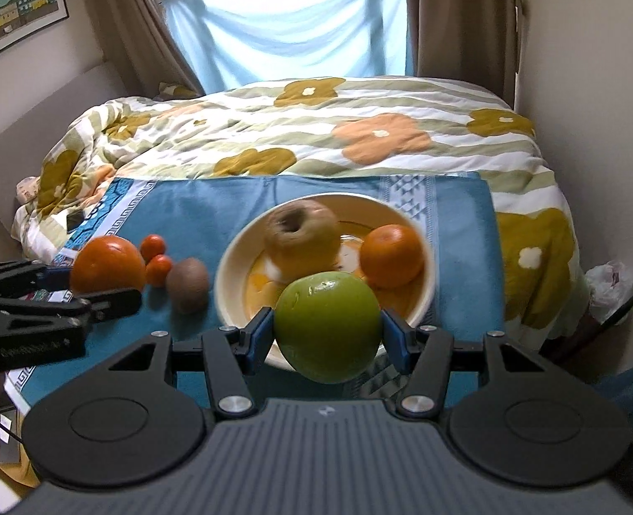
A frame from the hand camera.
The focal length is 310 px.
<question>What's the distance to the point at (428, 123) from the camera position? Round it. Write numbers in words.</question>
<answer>eighty-five centimetres</answer>
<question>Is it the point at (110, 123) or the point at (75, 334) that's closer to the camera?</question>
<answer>the point at (75, 334)</answer>
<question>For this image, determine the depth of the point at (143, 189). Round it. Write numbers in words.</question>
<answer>fifty centimetres</answer>
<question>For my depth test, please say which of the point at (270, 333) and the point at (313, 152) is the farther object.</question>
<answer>the point at (313, 152)</answer>
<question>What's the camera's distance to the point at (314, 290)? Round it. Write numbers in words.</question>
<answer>thirteen centimetres</answer>
